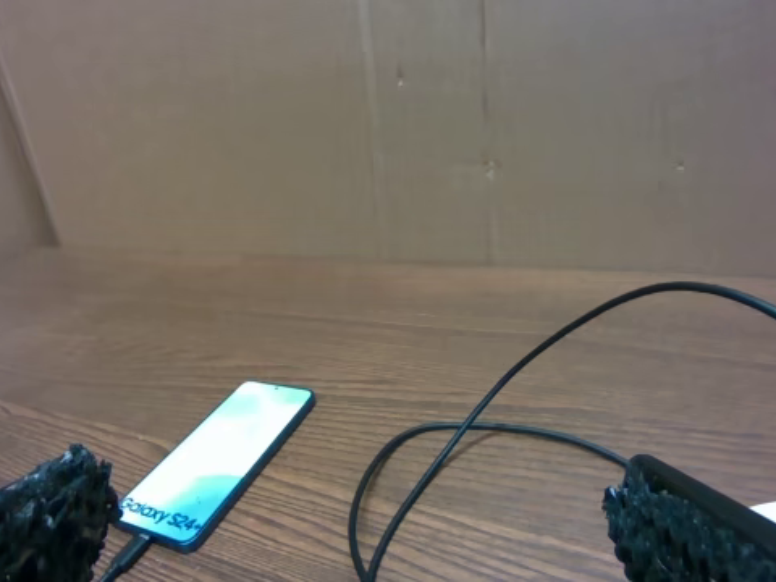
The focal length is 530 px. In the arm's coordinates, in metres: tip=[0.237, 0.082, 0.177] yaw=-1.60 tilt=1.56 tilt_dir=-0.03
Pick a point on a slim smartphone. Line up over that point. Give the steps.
Slim smartphone: pixel (185, 495)
Where the gripper would land: below the image
Error right in the image ≈ -0.148 m
Error up in the image ≈ 0.186 m
Image right, in the arm's axes = (cos(yaw), sin(yaw)) = (cos(-1.60), sin(-1.60)) = (-0.029, -1.000)
Image up, in the arm's axes = (-sin(yaw), cos(yaw)) = (1.000, -0.029)
Move = error right × image right + error up × image up = -0.148 × (-0.029, -1.000) + 0.186 × (1.000, -0.029) = (0.190, 0.143) m
Target = tip + move = (0.237, 0.082) + (0.190, 0.143) = (0.427, 0.225) m
Length of the move = √(0.190² + 0.143²) = 0.238 m
Lined up before moving (within 0.02 m)? 0.238 ≥ 0.02, so no
